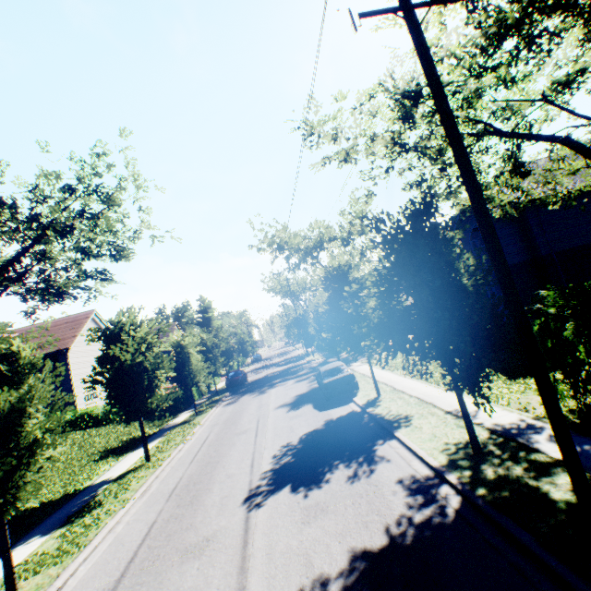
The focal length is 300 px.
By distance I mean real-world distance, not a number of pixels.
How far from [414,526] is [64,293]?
1635 cm

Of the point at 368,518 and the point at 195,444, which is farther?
the point at 195,444

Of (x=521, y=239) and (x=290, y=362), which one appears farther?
(x=290, y=362)

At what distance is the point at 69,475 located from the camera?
46.9ft

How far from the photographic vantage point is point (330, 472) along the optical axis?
827 cm

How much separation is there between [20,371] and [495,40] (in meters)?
14.6

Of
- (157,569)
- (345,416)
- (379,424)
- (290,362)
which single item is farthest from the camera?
(290,362)

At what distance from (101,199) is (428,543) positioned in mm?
21545

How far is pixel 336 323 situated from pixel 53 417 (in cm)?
1057

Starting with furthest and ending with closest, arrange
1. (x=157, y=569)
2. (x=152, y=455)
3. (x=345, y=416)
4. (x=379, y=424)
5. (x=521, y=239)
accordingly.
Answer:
(x=521, y=239) → (x=152, y=455) → (x=345, y=416) → (x=379, y=424) → (x=157, y=569)

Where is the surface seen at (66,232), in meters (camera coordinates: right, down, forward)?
(-12.39, -3.43, 16.02)

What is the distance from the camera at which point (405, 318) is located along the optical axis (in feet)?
23.0

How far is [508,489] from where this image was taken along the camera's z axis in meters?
5.59

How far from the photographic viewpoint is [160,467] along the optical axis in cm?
1225

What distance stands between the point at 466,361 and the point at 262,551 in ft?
18.5

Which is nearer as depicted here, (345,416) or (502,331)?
(502,331)

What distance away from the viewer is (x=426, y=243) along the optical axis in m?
7.05

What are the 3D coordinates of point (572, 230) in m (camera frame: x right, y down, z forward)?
(16.70, -3.93, 17.84)

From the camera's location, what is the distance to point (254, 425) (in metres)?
15.1

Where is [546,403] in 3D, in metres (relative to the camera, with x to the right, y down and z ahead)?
(3.89, 1.67, 4.58)

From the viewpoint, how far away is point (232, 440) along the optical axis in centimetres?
1354

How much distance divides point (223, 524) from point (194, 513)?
1.37 m

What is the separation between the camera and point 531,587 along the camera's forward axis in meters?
3.88
